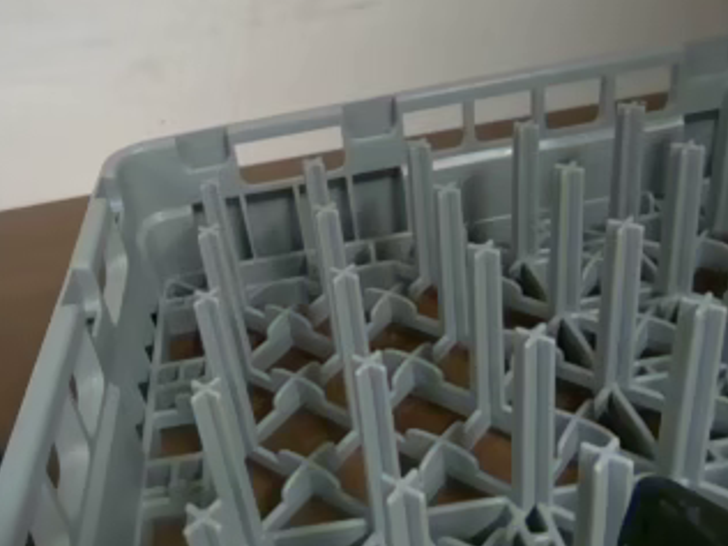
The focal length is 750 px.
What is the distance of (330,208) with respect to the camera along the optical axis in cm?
38.4

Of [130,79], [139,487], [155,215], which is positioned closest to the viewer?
[139,487]

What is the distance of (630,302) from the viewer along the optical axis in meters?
0.317

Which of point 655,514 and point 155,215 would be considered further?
point 155,215

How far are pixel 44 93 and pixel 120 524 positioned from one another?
41.2 centimetres

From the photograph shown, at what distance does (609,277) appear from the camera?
0.314 m

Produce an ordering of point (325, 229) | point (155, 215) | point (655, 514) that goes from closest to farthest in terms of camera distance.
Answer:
point (655, 514)
point (325, 229)
point (155, 215)

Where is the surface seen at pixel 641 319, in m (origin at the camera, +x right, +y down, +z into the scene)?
(0.124, 0.020, 0.365)

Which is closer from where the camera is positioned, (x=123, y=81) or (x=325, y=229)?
(x=325, y=229)

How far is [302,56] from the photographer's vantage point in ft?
1.923

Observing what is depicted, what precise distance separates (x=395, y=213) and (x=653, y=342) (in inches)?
6.26

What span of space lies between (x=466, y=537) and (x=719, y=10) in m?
0.522

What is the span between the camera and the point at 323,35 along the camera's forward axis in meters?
0.581

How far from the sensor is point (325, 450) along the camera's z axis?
1.038 feet

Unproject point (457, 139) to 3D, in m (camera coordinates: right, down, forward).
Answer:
(0.055, -0.083, 0.471)

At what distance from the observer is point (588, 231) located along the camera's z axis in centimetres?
43.7

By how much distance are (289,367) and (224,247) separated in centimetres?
8.2

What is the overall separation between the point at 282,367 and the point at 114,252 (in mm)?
103

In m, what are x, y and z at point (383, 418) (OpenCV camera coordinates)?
(0.005, 0.048, 0.255)

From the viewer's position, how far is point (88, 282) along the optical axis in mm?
297

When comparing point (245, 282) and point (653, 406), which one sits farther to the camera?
point (245, 282)

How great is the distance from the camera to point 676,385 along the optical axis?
0.274m

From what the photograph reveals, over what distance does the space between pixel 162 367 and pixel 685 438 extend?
9.18 inches
